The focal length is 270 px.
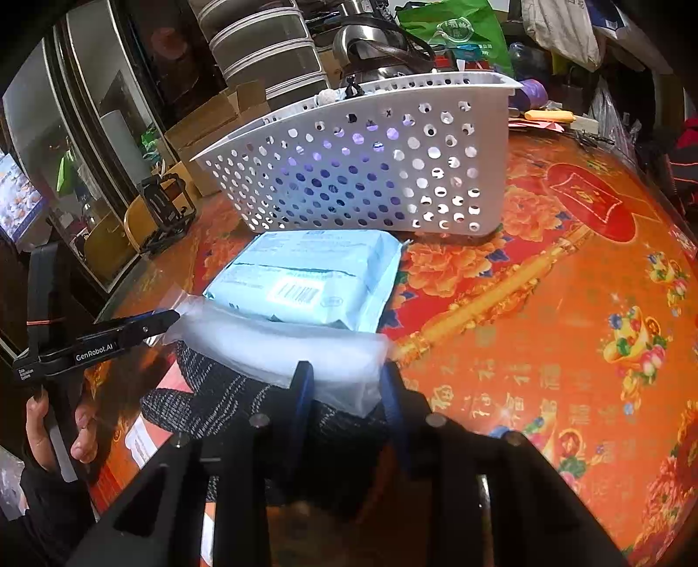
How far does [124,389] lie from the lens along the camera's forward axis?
0.21 m

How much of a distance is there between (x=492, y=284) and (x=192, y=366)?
8.72 inches

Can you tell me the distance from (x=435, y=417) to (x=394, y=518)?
70 mm

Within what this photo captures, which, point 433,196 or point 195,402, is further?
point 433,196

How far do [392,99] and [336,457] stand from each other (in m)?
0.19

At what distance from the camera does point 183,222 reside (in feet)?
1.42

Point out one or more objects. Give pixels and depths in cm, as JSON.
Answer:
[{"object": "pack", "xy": [313, 276], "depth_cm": 17.1}]

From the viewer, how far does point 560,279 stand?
0.15 metres

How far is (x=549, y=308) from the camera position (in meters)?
0.14

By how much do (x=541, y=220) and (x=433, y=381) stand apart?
0.603ft

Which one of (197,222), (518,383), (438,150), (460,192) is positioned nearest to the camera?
(518,383)

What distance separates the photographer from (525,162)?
0.865 feet

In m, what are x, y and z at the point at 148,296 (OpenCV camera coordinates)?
(-0.296, -0.004, 0.322)

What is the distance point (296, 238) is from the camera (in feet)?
0.70

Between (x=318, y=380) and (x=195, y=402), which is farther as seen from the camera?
(x=195, y=402)

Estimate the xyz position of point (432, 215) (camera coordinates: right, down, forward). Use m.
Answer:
(0.065, -0.063, 0.187)

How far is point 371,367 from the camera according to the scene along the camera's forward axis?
0.377 feet

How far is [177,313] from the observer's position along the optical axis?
0.22m
